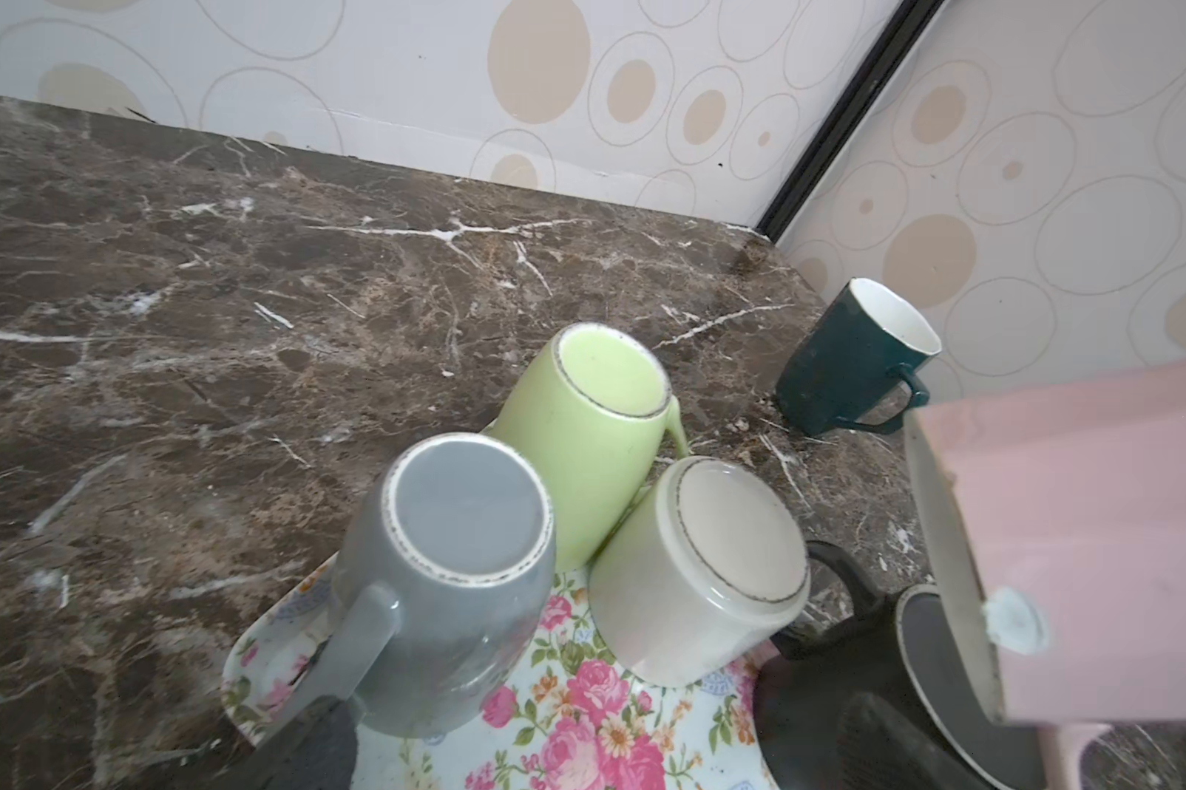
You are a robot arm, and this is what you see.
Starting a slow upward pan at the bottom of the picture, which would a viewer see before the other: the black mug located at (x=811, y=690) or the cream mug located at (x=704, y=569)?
The black mug
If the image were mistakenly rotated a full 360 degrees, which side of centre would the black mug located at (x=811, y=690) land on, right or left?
Right
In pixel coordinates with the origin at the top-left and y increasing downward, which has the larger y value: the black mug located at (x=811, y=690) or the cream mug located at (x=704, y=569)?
The black mug
